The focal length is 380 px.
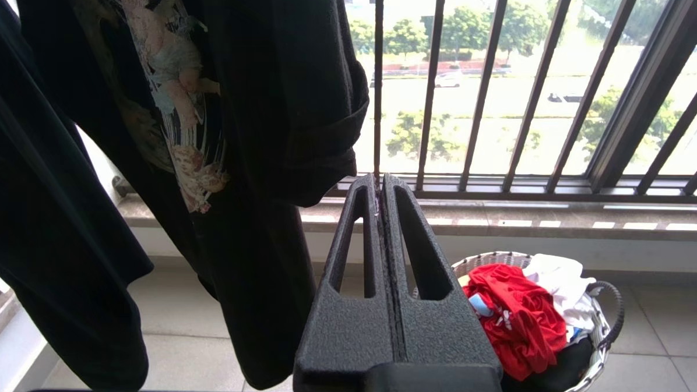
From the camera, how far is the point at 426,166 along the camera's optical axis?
1.12m

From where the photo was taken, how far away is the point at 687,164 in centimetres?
106.3

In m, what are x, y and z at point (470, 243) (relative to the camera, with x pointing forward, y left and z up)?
(1.132, -0.360, -0.141)

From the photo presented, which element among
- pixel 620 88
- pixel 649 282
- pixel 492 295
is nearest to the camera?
pixel 492 295

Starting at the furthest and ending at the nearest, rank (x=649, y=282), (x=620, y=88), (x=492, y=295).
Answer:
(x=649, y=282) > (x=620, y=88) > (x=492, y=295)

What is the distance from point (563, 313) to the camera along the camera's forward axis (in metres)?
0.79

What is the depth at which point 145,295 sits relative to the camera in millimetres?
1255

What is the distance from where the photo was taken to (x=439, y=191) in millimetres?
1104

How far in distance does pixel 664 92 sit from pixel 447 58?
0.52 metres

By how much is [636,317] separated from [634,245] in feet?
0.76

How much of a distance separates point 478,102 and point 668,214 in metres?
0.67

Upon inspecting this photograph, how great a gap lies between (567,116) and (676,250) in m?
0.54

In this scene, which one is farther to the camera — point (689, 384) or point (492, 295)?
point (689, 384)

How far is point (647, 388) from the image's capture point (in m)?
1.00

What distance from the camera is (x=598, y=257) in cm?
114.7

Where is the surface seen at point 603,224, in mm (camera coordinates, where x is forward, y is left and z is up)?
(1060, -708, -79)

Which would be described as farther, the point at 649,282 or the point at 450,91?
the point at 649,282

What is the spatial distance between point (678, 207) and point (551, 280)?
22.29 inches

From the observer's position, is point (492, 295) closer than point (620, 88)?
Yes

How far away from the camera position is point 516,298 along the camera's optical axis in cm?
74.3

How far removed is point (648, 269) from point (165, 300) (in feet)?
5.02

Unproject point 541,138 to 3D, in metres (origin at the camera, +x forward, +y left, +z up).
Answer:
(1.038, -0.523, 0.156)

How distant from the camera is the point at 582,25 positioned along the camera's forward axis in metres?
0.82
